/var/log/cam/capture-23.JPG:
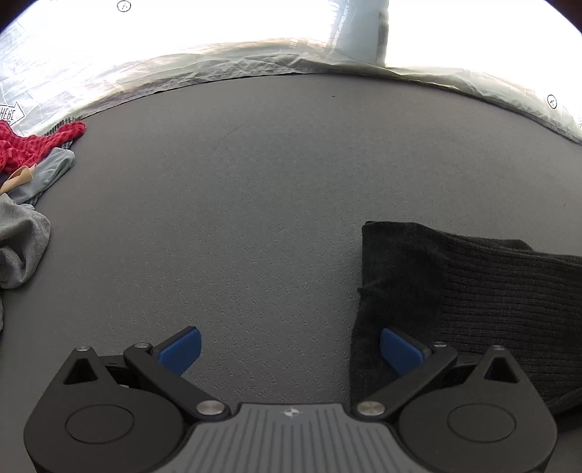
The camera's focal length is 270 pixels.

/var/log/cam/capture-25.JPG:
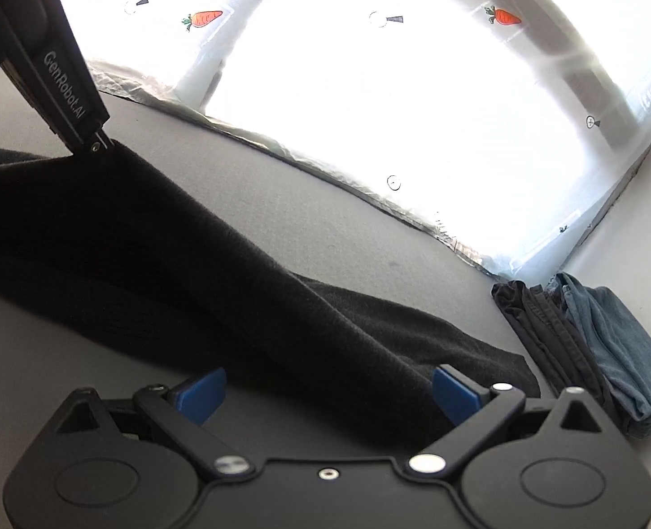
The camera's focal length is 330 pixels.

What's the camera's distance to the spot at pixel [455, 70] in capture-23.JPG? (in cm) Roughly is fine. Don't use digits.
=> twenty-eight centimetres
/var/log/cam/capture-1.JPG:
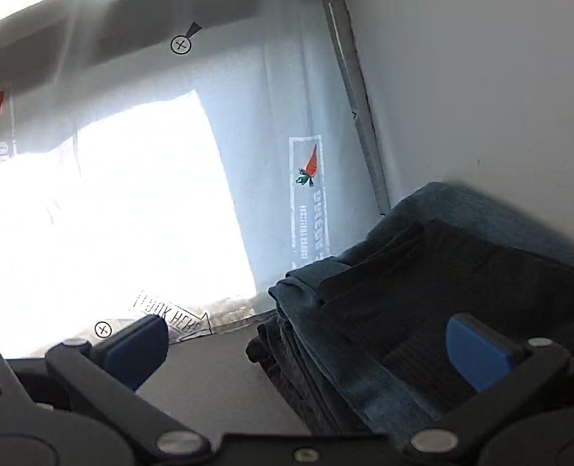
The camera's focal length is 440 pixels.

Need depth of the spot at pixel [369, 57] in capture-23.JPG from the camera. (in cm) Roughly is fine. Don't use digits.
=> thirty centimetres
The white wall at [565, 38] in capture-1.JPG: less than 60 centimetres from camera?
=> yep
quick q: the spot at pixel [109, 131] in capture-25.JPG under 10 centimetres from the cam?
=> nope
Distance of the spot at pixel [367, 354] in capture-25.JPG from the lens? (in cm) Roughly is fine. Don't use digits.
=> sixteen centimetres
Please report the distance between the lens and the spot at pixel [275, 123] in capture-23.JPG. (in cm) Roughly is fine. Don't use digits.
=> twenty-seven centimetres
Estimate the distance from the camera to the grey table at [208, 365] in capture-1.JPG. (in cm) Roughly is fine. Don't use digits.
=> sixty-five centimetres
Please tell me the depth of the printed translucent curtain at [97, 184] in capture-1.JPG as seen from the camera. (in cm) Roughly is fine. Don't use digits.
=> fifty-four centimetres
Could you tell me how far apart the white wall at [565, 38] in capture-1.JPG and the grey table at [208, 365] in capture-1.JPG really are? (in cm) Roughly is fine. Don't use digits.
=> sixty-three centimetres
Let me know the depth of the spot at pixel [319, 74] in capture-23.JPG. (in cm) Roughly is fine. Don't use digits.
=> thirty-three centimetres
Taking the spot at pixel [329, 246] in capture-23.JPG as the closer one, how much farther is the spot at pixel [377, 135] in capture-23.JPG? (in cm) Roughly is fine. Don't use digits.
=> six centimetres
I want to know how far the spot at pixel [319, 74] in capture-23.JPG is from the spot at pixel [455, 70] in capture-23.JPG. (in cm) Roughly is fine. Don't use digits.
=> twenty-two centimetres
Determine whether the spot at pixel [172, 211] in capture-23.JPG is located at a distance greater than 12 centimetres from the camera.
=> yep
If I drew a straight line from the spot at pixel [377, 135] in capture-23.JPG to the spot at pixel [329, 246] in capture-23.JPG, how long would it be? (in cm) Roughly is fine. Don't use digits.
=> fifteen centimetres
